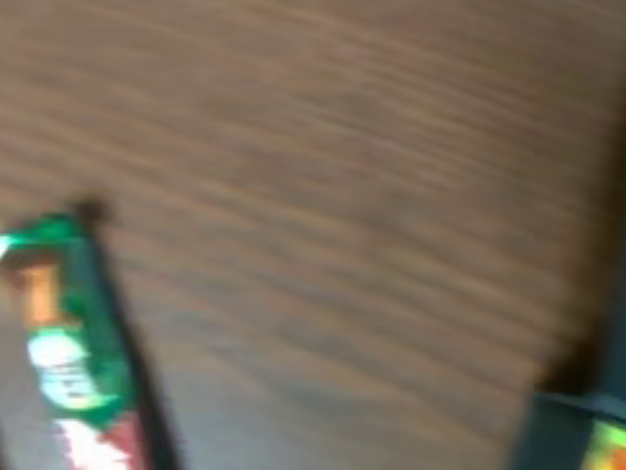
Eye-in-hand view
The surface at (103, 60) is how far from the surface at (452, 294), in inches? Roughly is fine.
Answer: 6 inches
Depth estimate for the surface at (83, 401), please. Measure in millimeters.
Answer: 283 millimeters
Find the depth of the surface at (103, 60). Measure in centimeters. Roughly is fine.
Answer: 32 centimeters
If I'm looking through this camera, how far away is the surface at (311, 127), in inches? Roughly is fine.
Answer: 12 inches
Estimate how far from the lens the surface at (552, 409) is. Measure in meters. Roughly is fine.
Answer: 0.27 meters
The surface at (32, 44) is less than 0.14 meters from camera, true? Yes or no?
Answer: no
